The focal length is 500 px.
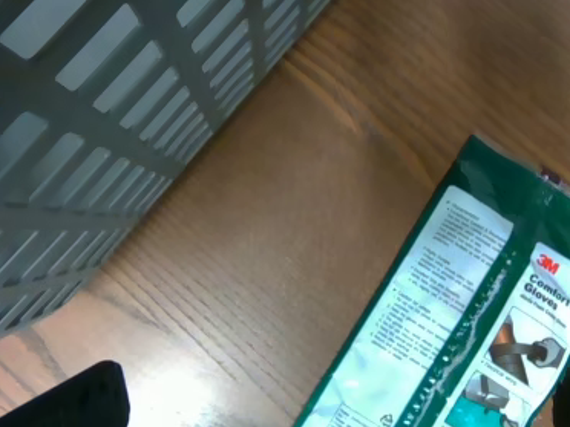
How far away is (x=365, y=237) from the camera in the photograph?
13.08 inches

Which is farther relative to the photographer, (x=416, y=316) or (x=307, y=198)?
(x=307, y=198)

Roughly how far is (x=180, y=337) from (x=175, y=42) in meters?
0.220

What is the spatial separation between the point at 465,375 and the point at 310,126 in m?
0.193

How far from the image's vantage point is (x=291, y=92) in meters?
0.344

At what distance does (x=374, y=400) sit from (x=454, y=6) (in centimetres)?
27.6

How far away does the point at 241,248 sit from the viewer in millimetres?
336

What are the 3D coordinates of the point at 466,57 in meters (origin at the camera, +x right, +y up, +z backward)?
(0.129, 0.111, -0.340)

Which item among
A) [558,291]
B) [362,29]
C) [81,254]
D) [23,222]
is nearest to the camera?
[23,222]

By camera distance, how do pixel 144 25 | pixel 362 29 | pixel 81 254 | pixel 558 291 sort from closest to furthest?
pixel 144 25, pixel 81 254, pixel 558 291, pixel 362 29

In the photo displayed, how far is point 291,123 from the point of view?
0.342 metres

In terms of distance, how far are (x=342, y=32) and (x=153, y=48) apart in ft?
0.729

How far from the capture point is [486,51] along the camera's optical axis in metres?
0.340

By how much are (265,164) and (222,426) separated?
174 mm

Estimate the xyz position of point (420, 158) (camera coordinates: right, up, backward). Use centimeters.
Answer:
(9.4, 3.8, -33.5)

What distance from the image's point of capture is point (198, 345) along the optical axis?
0.332 metres

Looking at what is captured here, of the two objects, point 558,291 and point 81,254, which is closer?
point 81,254

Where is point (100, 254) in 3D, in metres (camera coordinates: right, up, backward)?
(-0.101, -0.023, -0.286)

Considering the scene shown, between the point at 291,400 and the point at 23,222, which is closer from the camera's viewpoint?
the point at 23,222

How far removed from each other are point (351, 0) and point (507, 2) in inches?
4.46

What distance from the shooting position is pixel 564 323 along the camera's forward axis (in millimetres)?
309

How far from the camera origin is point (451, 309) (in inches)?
12.32

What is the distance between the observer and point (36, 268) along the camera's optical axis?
21.5 cm
